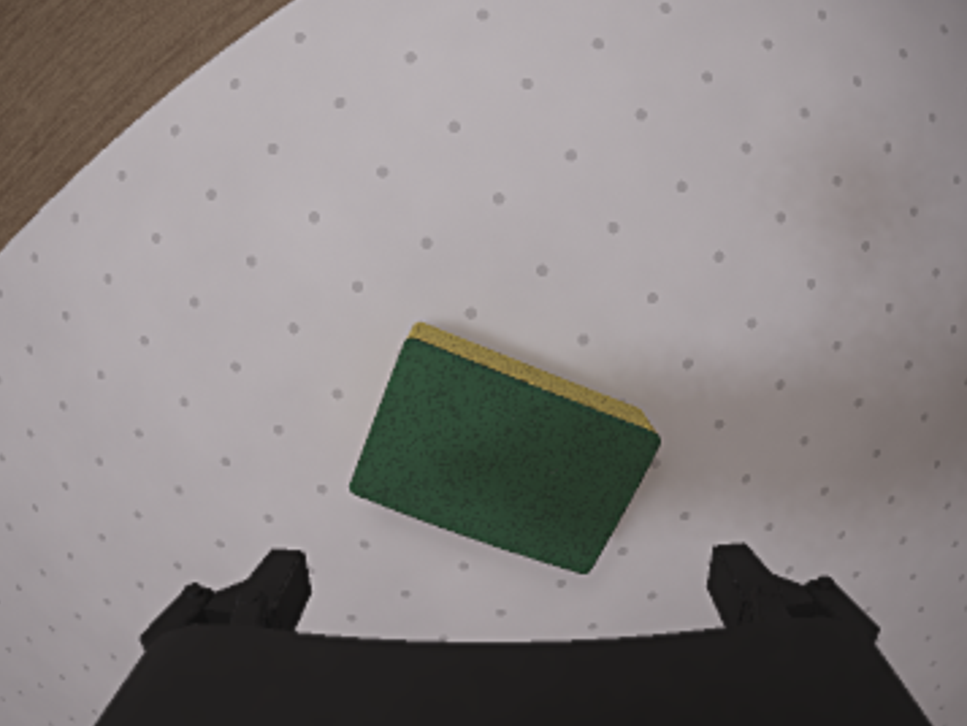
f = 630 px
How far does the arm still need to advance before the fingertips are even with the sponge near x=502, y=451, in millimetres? About 90 millimetres along the axis.
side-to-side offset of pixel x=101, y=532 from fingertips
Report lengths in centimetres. That's 22.7 centimetres left.
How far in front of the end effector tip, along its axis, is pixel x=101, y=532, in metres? It's 0.119 metres.
